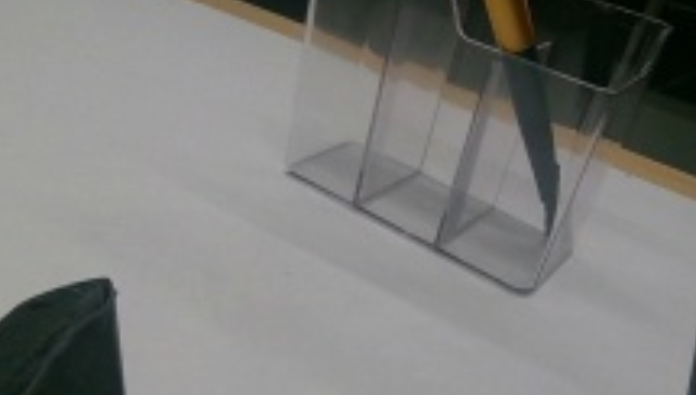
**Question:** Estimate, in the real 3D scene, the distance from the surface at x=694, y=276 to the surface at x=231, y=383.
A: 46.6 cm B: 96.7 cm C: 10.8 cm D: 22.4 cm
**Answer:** D

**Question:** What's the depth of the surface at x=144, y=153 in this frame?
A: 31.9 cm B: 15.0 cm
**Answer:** A

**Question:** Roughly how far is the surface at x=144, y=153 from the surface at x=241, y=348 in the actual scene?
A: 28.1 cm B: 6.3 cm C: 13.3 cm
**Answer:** C

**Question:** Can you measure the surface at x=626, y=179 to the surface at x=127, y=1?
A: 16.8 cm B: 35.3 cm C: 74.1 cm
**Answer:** B

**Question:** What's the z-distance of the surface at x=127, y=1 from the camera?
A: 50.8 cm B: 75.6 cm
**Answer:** A

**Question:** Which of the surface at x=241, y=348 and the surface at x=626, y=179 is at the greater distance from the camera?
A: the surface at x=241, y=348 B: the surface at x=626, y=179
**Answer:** B

